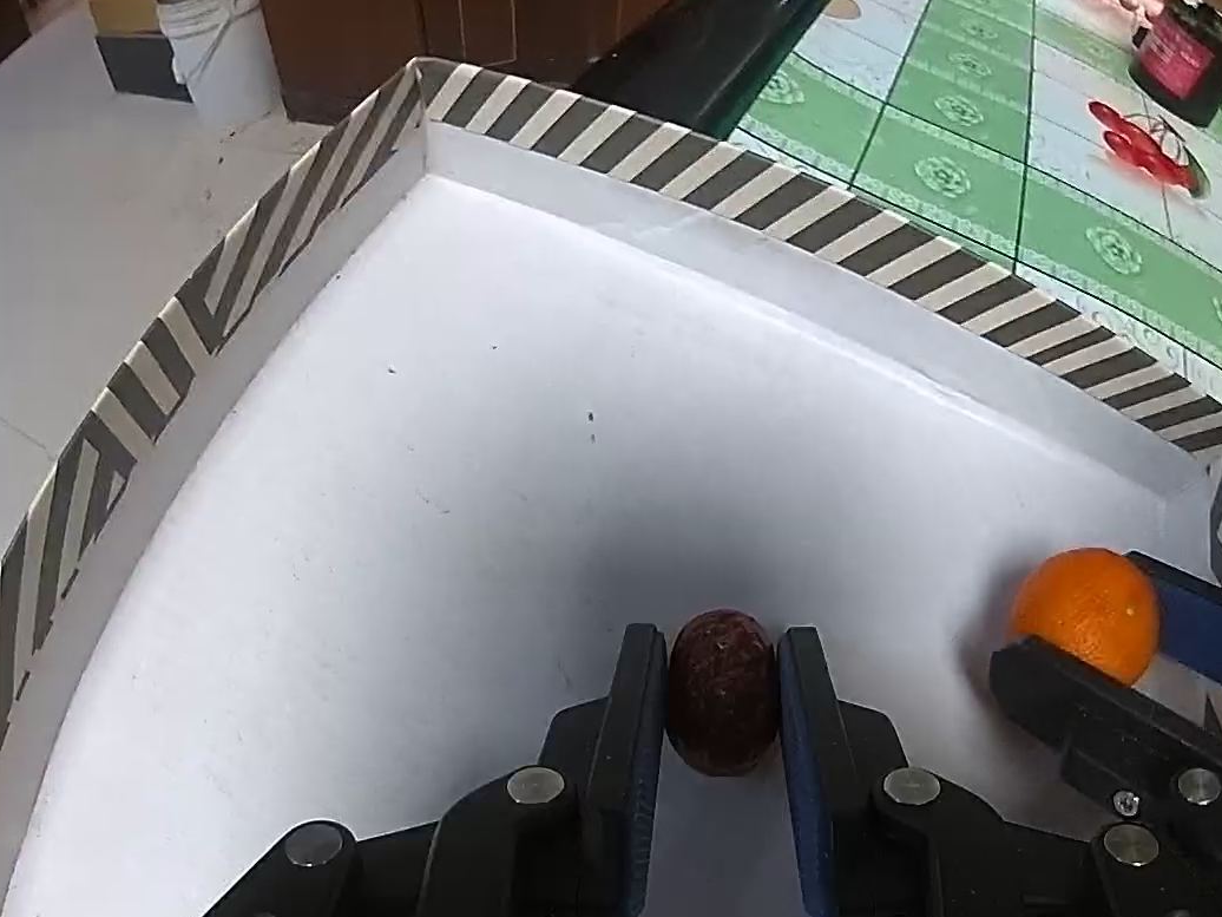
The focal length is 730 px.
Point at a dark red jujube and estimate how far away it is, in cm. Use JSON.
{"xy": [723, 706], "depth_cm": 11.4}
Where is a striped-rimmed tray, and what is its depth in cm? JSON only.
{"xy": [845, 216], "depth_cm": 15.0}
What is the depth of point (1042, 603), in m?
0.129
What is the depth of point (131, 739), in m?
0.097
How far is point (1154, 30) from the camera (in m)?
0.286
